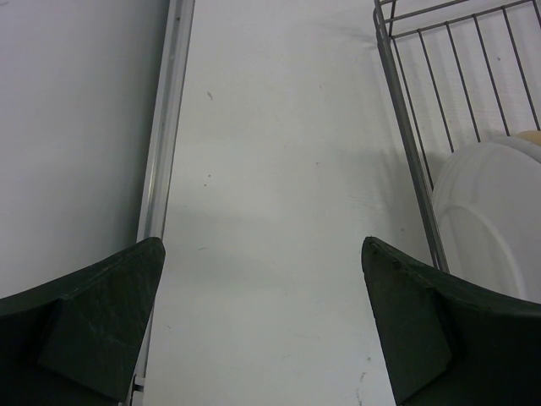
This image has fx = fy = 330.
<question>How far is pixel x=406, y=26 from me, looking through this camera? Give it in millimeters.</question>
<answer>Roughly 382 millimeters.</answer>
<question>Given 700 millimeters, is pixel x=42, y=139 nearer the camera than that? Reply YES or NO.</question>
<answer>YES.</answer>
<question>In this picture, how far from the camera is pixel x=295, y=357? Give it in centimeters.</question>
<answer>Roughly 38.4 centimeters.</answer>
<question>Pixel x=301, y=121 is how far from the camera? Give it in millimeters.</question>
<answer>Roughly 393 millimeters.</answer>
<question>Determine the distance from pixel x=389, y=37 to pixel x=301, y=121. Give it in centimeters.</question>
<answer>Roughly 14.0 centimeters.</answer>
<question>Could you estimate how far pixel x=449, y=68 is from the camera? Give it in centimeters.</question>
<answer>Roughly 37.4 centimeters.</answer>
